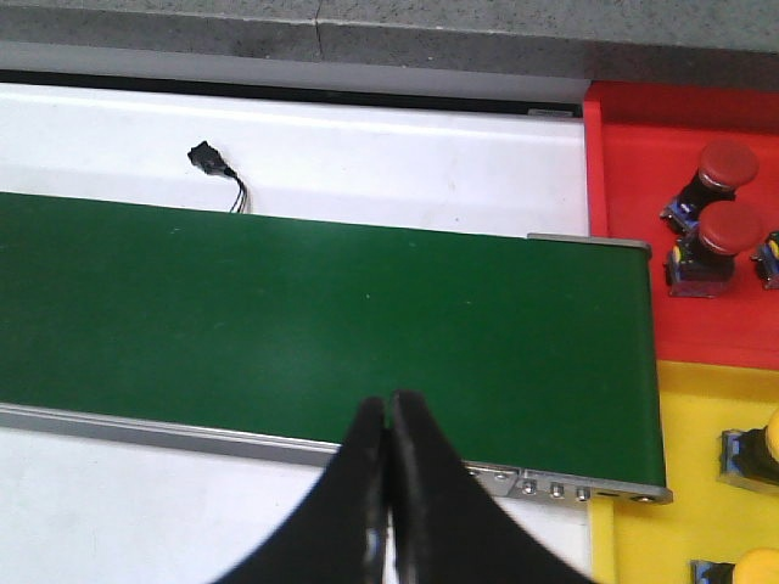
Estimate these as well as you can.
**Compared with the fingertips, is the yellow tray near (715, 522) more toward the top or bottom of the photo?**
The yellow tray near (715, 522) is closer to the bottom edge than the fingertips.

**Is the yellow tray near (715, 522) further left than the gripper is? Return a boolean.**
false

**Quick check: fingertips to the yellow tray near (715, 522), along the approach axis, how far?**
That'd be 18.4 centimeters.

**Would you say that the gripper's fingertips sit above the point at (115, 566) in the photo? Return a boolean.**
True.

